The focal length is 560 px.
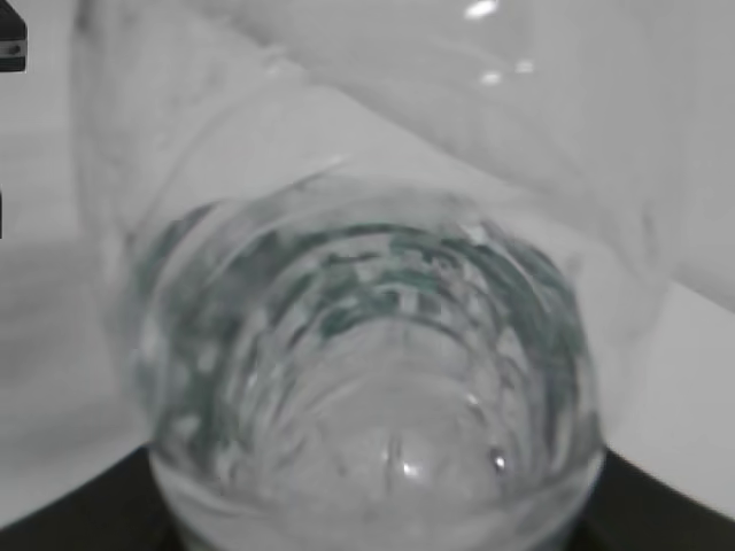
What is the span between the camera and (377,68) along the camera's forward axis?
429 mm

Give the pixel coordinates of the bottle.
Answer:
(369, 380)

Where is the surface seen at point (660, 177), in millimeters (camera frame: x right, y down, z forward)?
(204, -54, 399)

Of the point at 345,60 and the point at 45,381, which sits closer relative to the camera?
the point at 45,381

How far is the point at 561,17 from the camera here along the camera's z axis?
38.5 cm

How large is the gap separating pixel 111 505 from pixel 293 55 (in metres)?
0.428

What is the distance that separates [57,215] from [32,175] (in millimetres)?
43

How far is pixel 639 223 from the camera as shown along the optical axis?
41.4 centimetres

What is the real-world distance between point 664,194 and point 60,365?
38.6cm

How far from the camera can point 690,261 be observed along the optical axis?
40.3 centimetres

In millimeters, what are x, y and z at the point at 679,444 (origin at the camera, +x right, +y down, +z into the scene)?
(148, 91, 273)

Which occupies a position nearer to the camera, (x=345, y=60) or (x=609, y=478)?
(x=609, y=478)

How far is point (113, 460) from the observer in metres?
0.213

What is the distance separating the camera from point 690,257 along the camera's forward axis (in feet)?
1.320

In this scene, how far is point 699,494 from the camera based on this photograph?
25.0cm

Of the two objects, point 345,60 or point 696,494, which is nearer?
point 696,494

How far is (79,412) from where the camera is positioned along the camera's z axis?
22.8 cm
